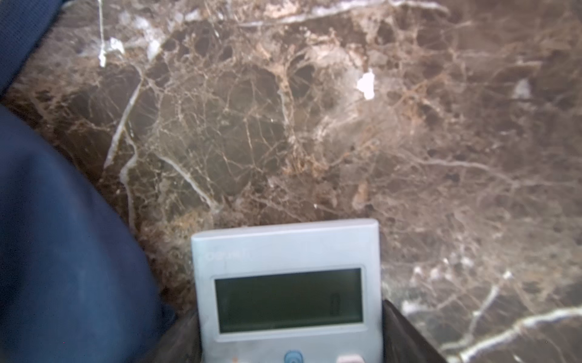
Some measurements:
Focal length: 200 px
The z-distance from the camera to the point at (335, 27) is 94mm.
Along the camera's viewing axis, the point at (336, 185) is 98mm out.
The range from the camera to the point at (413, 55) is 93mm.
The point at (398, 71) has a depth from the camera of 93mm.
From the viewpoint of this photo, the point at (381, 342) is 84mm away.
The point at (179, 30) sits 97mm from the camera.
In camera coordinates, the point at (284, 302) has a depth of 83mm.
